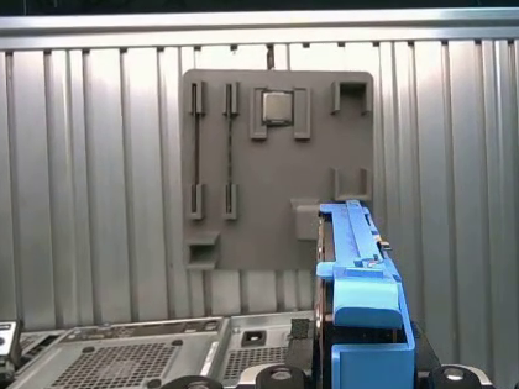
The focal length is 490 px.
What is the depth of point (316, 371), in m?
0.117
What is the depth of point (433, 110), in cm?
56.0
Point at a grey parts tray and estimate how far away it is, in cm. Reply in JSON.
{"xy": [278, 142], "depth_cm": 53.5}
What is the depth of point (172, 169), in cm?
53.6
